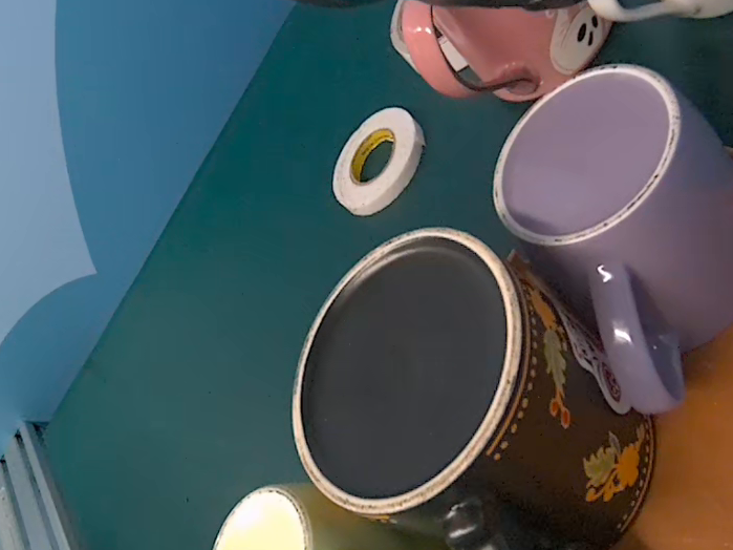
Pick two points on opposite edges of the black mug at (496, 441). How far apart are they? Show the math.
Actual size: about 14.6 cm
Endpoints: (329, 297), (613, 542)
Size in pixels = sqrt((613 - 329)^2 + (542 - 297)^2) = 375 px
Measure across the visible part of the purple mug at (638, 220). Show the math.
Actual size: about 11.4 cm
Endpoints: (549, 93), (717, 334)
Size in pixels = sqrt((717 - 549)^2 + (334 - 93)^2) = 294 px
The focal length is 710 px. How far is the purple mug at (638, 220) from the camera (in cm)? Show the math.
Depth = focal length * actual size / size in pixels = 710 * 11.4 / 294 = 27.5 cm
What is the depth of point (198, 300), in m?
0.59
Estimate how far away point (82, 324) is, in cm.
70.3
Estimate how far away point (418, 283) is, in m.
0.26
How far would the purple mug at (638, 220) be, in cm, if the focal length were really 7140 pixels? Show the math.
Depth = focal length * actual size / size in pixels = 7140 * 11.4 / 294 = 276.9 cm
